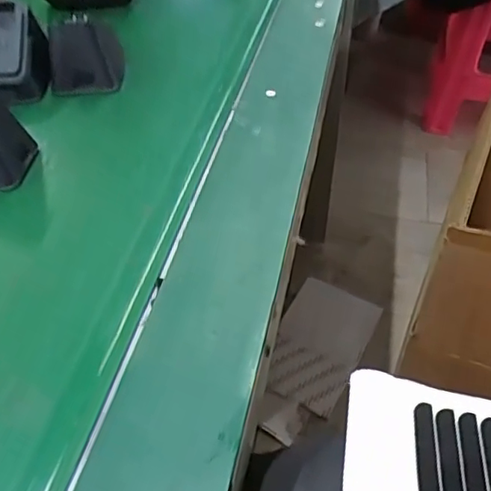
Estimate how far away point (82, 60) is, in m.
0.355
